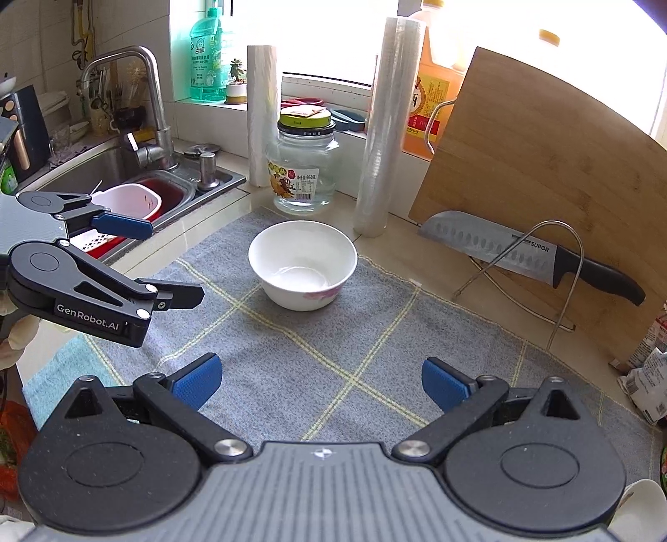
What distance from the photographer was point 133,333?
13.0 centimetres

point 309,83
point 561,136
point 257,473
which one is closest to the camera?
point 257,473

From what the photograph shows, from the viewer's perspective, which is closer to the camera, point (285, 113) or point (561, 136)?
point (561, 136)

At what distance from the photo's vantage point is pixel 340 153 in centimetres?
42.3

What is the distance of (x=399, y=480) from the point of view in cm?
4.4

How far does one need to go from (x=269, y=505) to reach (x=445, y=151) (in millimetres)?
384

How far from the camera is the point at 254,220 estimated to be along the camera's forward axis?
440 millimetres

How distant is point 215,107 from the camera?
57.1cm

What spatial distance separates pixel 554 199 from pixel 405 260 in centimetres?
21.4

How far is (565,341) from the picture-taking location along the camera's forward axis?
32.1 centimetres

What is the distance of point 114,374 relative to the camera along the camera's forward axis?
253 millimetres

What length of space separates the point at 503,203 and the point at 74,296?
38.7 cm

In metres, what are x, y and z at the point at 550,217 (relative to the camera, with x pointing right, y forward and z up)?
(0.254, 0.272, 0.077)

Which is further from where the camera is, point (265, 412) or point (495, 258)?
point (495, 258)

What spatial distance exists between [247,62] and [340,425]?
0.492 metres

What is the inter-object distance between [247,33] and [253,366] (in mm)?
710

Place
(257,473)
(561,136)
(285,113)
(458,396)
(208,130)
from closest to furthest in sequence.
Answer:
1. (257,473)
2. (458,396)
3. (561,136)
4. (285,113)
5. (208,130)

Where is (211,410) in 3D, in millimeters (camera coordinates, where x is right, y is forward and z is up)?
(-98, 246, -110)

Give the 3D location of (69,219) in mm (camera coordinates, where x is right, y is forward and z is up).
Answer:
(-174, 157, 45)

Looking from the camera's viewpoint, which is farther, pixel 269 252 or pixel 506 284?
pixel 506 284

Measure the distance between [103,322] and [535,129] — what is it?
1.371 ft

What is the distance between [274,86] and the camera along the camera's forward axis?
402 mm

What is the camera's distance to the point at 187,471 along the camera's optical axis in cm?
4.3
